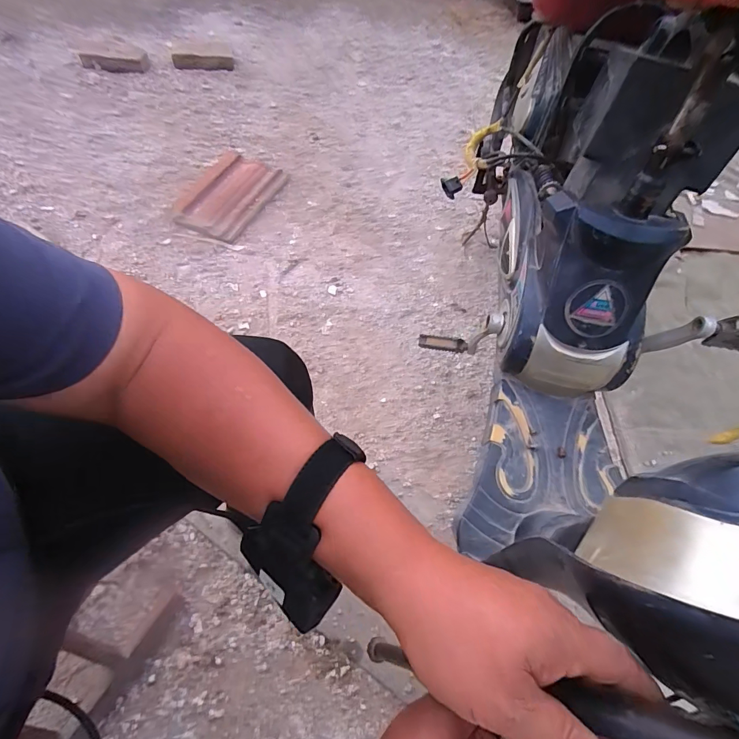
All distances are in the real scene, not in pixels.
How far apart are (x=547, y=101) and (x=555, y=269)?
1.126ft

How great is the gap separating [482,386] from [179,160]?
120.4cm

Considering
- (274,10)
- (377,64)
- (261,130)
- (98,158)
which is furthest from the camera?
(274,10)

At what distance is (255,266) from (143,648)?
2.790 ft

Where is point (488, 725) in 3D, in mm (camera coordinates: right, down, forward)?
(55, 165, 191)

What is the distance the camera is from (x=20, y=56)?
152.2 centimetres

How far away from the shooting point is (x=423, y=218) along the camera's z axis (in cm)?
123.2

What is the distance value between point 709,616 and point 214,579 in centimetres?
70.3

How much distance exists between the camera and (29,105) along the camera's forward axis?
1.408 meters

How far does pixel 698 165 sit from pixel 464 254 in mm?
709

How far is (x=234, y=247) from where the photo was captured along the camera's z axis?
3.674 ft

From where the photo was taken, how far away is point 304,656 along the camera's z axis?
0.655m

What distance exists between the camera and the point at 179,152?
4.344 ft

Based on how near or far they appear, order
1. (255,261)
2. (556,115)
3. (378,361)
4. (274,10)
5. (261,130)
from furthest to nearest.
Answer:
(274,10), (261,130), (255,261), (378,361), (556,115)

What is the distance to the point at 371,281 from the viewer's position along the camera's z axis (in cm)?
109.5

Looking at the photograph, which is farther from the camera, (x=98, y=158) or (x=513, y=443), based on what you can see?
(x=98, y=158)

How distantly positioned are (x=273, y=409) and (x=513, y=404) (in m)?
0.509

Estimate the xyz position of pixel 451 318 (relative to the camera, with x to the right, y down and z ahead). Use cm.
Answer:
(21.3, -13.5, 104.3)

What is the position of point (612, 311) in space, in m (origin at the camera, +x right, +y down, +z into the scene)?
(0.343, -0.082, 0.568)

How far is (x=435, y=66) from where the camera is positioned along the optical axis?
1730 mm

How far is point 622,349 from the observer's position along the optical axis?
1.938ft

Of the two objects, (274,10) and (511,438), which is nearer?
(511,438)

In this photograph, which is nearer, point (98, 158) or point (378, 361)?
point (378, 361)
